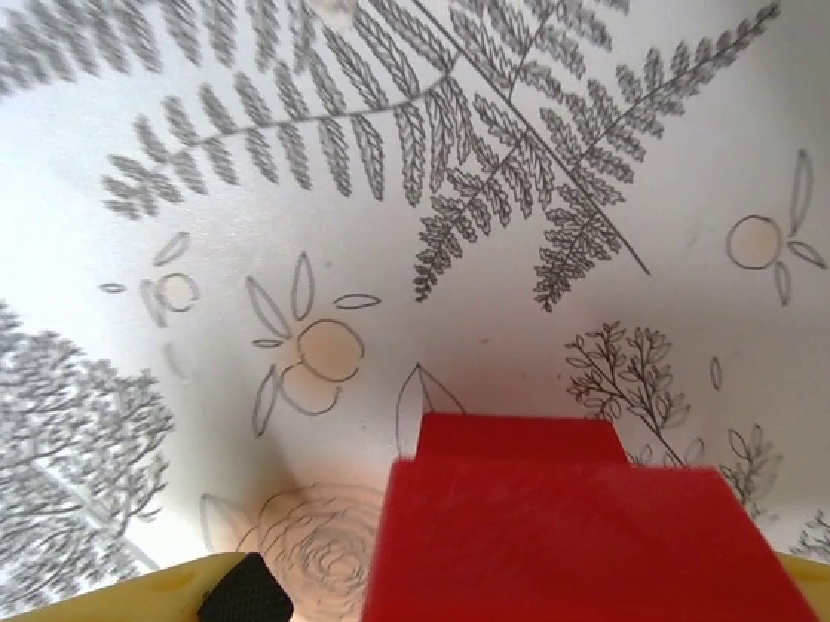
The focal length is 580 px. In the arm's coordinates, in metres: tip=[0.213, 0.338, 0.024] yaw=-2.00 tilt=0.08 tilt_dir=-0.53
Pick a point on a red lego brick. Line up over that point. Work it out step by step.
Red lego brick: pixel (579, 581)
Where the gripper would land: (485, 526)
Gap right in the picture ≈ 0.008 m
Gap up in the picture ≈ 0.028 m, after correcting for the viewing angle (in raw pixels, the point is below the landing spot)
Picture right, in the arm's axes = (cos(yaw), sin(yaw)) = (cos(-2.00), sin(-2.00)) = (-0.416, -0.909)
Picture up, in the arm's axes = (-sin(yaw), cos(yaw)) = (0.909, -0.416)
Move = gap right * picture right + gap up * picture up = 0.008 * (-0.416, -0.909) + 0.028 * (0.909, -0.416) = (0.022, -0.019) m
Target = tip + move = (0.213, 0.338) + (0.022, -0.019) = (0.235, 0.319) m
Distance to move = sqrt(0.022^2 + (-0.019)^2) = 0.029 m
Lined up before the move (within 0.02 m)? 0.029 >= 0.02, so no
